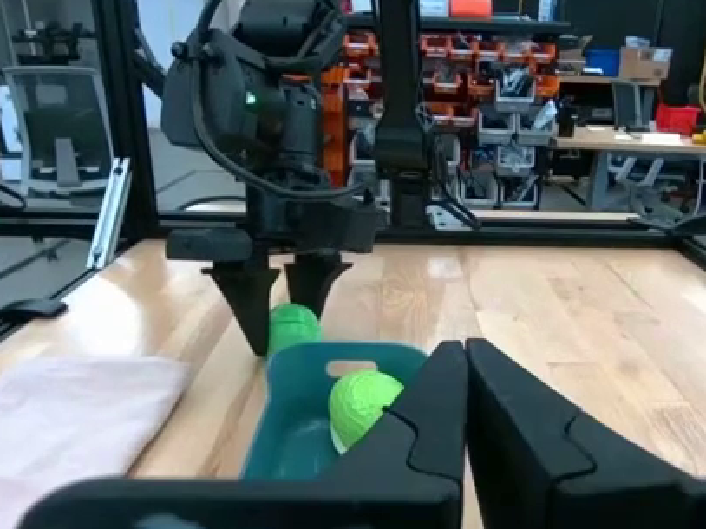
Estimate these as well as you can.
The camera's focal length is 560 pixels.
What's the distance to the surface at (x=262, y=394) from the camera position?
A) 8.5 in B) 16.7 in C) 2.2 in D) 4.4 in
B
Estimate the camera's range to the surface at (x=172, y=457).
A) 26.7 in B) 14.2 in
B
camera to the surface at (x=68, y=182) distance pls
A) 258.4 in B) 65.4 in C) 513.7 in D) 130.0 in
D
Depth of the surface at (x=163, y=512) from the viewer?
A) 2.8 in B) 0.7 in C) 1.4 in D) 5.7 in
C
